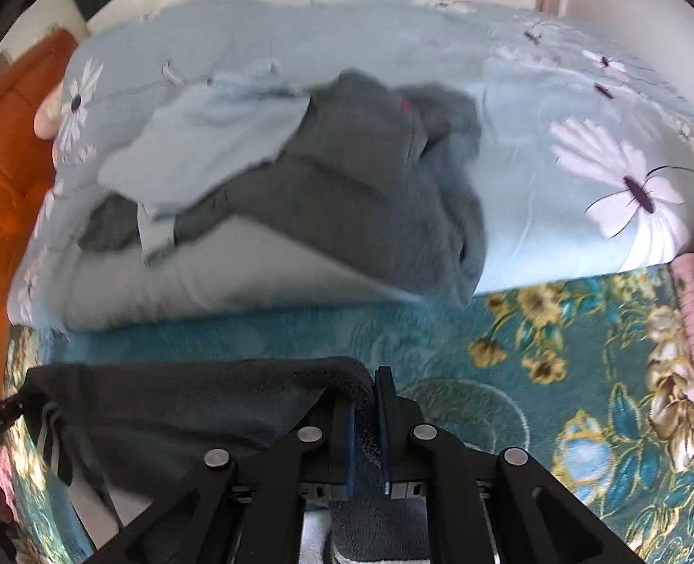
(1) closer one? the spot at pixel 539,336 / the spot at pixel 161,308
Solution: The spot at pixel 539,336.
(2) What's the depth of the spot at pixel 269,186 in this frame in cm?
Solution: Approx. 26.7 cm.
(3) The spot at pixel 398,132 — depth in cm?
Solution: Approx. 21.4 cm.
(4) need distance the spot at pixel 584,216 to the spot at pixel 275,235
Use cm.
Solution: Approx. 27.0 cm.
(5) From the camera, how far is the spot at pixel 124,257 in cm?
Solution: Approx. 27.8 cm.
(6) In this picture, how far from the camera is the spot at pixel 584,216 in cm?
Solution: Approx. 19.3 cm.
